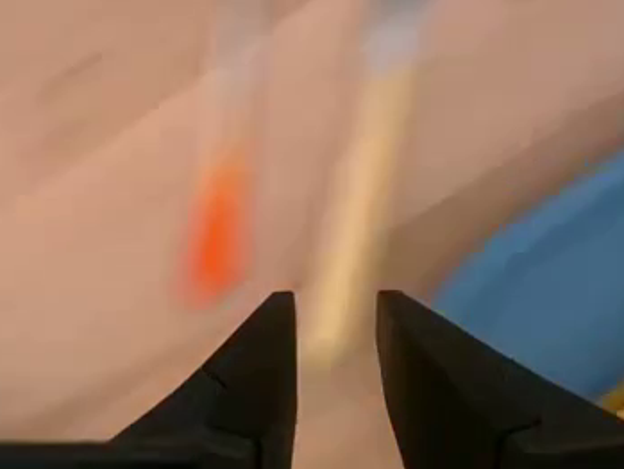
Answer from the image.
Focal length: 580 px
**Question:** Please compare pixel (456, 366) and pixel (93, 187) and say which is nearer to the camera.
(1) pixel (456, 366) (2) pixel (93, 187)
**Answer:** (1)

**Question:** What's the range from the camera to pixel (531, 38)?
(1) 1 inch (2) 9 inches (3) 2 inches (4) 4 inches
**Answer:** (2)

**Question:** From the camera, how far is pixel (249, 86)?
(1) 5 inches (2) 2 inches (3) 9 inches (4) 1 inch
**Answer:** (3)

